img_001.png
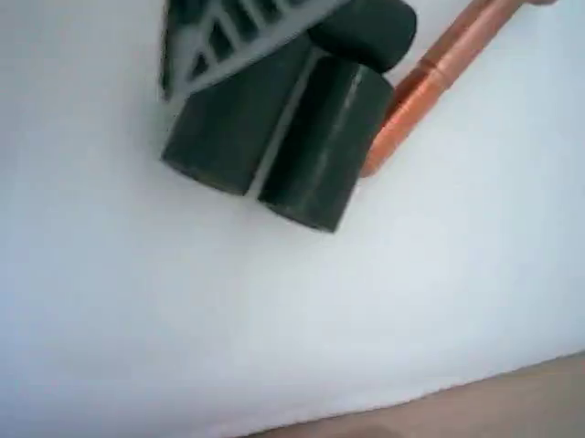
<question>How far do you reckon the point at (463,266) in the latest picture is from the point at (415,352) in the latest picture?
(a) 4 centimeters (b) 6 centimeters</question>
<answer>(a) 4 centimeters</answer>
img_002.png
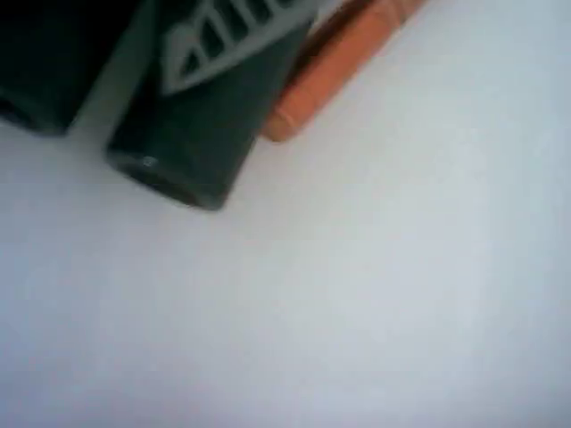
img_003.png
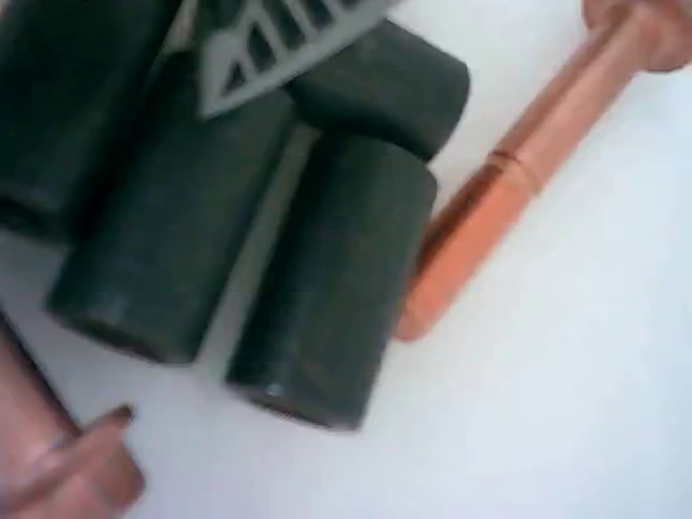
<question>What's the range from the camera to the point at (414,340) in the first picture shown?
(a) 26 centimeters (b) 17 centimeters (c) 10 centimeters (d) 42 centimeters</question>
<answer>(b) 17 centimeters</answer>
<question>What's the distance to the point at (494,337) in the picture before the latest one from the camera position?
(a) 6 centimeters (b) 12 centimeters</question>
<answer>(b) 12 centimeters</answer>
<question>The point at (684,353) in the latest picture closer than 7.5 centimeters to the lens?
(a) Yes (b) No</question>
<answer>(b) No</answer>
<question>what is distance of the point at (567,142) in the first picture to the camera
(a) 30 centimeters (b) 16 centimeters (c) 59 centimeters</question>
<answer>(b) 16 centimeters</answer>
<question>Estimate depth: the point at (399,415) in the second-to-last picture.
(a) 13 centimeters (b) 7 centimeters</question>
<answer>(a) 13 centimeters</answer>
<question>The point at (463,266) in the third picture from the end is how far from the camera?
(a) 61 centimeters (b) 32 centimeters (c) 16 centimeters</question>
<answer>(c) 16 centimeters</answer>
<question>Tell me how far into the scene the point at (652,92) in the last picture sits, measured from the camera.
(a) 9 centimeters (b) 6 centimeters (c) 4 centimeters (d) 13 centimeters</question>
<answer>(d) 13 centimeters</answer>
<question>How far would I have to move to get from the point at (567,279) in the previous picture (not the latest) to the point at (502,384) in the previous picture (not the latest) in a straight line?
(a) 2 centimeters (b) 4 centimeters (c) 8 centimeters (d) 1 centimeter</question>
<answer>(b) 4 centimeters</answer>
